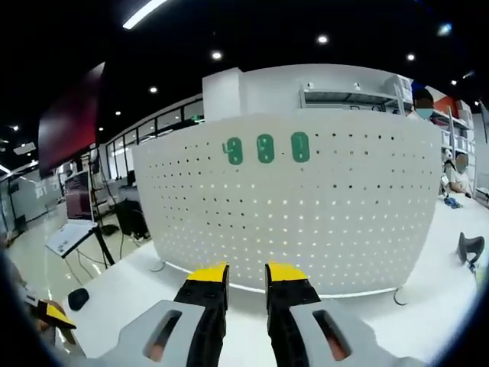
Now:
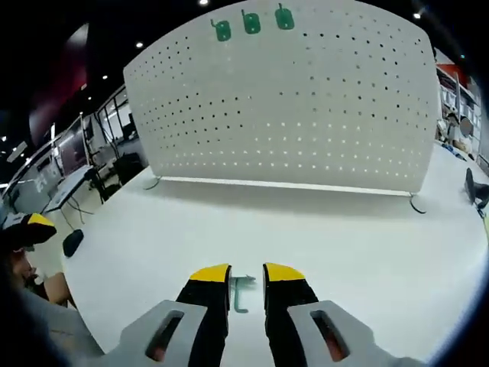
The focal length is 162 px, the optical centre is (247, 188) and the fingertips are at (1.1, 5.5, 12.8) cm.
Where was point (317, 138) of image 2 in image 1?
[317, 243]
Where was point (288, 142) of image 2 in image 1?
[288, 246]
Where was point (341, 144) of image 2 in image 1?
[339, 247]
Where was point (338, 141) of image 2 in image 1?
[336, 245]
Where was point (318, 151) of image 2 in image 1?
[317, 254]
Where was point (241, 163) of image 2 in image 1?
[241, 258]
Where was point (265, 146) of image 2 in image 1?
[266, 247]
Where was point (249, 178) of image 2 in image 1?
[249, 283]
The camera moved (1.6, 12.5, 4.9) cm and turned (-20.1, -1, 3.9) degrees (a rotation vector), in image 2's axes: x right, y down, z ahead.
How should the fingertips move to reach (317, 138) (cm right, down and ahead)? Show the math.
Same point in image 1: (317, 243)
Lens distortion: too large to triangulate
Estimated depth: about 24.1 cm
Right of the camera: about 11.7 cm
Down from the camera: about -8.5 cm
Offset = (right, down, depth) - fingertips = (11.7, -8.5, 24.1) - (1.1, 5.5, 12.8) = (10.6, -14.0, 11.3) cm
Between the fingers? no
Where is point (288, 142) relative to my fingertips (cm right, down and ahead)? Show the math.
Same point in image 1: (288, 246)
Lens distortion: too large to triangulate
Estimated depth: about 26.4 cm
Right of the camera: about 7.1 cm
Down from the camera: about -8.0 cm
Offset = (right, down, depth) - fingertips = (7.1, -8.0, 26.4) - (1.1, 5.5, 12.8) = (6.0, -13.5, 13.6) cm
Between the fingers? no
